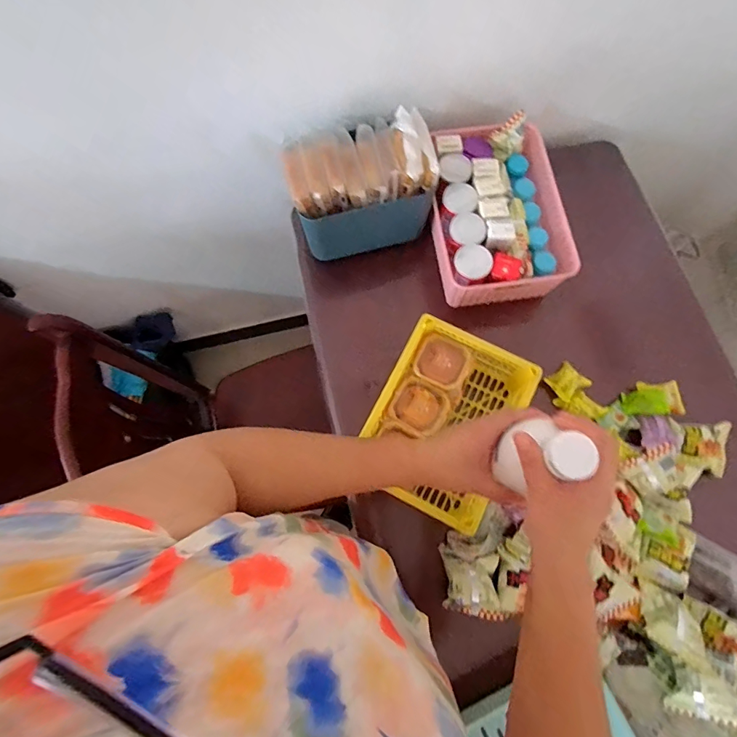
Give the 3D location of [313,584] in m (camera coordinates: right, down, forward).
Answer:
(-0.040, 0.159, 0.309)

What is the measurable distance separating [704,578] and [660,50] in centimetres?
130.6

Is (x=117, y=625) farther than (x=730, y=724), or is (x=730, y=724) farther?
(x=730, y=724)

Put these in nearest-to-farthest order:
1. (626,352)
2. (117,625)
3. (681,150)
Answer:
1. (117,625)
2. (626,352)
3. (681,150)

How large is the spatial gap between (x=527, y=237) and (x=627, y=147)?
87.9cm

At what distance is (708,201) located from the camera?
49.51 inches

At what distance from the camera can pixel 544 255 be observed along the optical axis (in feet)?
2.778

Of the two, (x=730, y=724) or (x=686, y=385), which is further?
(x=686, y=385)

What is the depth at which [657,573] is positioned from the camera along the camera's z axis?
66.6 cm

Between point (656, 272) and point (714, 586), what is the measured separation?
0.618 meters

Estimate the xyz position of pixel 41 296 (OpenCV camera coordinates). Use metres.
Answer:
(-0.826, -0.183, 1.059)

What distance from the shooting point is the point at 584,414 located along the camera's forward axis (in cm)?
75.1

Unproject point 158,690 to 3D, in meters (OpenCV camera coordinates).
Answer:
(-0.100, 0.153, 0.198)

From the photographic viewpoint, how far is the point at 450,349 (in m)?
0.724

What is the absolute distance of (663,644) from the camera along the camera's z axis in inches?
23.63

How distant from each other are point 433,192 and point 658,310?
581mm

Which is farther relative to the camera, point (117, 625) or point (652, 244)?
point (652, 244)

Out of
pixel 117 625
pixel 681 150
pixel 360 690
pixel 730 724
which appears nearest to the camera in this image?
pixel 117 625

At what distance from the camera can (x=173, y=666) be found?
20.9 centimetres

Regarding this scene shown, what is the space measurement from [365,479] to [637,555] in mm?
514

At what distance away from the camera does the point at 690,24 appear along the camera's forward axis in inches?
42.01

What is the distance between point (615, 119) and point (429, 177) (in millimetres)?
977

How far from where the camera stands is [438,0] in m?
0.838
